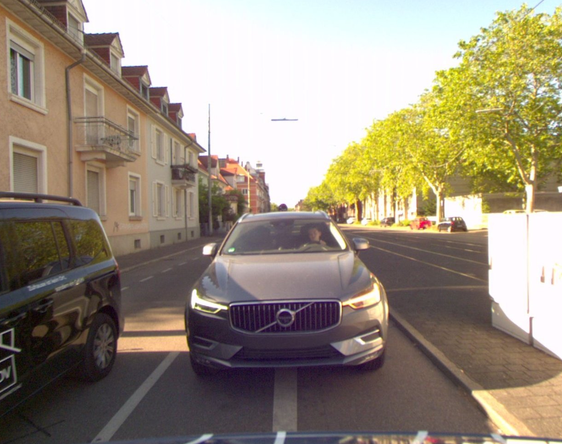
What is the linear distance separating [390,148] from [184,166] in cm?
2450

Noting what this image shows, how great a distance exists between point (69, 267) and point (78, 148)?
39.7 ft

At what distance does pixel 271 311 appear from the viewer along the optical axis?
11.4 ft

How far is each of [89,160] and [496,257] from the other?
1383 cm

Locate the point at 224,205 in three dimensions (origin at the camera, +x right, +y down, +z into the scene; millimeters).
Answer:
(-5287, -1548, 39096)

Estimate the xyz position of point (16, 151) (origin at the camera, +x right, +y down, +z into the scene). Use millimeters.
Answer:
(-7336, -1944, 11581)

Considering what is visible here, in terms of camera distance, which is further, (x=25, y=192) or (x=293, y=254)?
(x=25, y=192)

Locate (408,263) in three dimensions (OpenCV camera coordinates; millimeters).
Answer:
(4072, 1344, 13314)

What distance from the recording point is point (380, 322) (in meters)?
3.66

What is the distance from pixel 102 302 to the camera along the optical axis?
420 cm

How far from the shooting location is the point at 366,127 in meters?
60.9

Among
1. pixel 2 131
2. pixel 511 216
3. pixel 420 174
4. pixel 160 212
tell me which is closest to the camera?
pixel 2 131

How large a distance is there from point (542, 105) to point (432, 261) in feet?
82.1

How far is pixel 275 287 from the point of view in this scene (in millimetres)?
3830

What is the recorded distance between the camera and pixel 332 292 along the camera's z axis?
373 cm

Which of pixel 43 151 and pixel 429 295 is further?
pixel 43 151

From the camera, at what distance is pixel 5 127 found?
1095 cm

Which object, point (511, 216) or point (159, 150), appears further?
point (511, 216)

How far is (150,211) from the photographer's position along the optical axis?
879 inches

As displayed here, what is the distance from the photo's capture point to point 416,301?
764cm

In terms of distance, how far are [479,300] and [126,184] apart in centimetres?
1607

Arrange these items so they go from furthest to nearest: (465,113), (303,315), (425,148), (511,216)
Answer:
(425,148) → (511,216) → (465,113) → (303,315)

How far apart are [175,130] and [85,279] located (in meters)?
23.0
